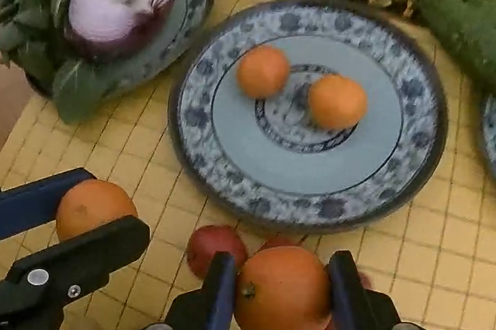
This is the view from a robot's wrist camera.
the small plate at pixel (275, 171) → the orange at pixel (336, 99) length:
55mm
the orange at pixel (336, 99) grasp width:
34mm
